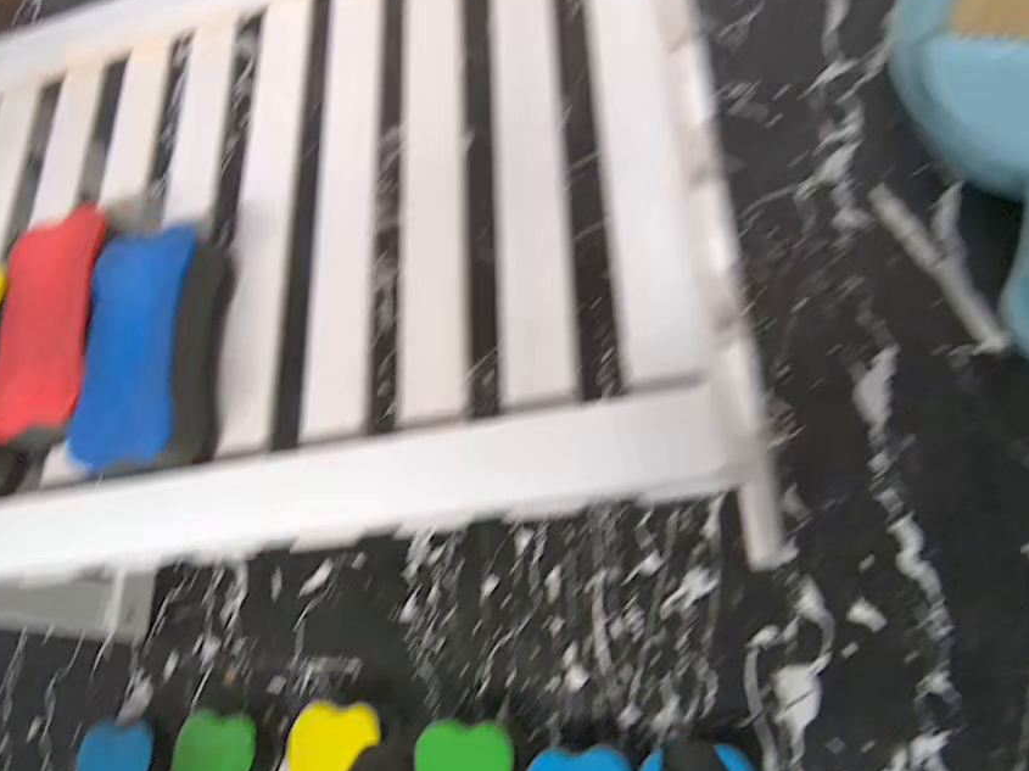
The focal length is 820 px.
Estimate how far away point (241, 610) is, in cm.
37.0
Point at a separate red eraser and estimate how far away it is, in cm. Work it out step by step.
Position in the image: (49, 279)
Opposite edges: (21, 440), (67, 217)
Apparent size = sqrt((67 - 21)**2 + (440 - 217)**2) = 228 px
True size ~ 6.9 cm
Distance from the camera = focal length * true size / apparent size = 820 * 6.9 / 228 = 24.8 cm
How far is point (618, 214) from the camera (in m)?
0.227
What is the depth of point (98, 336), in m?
0.247
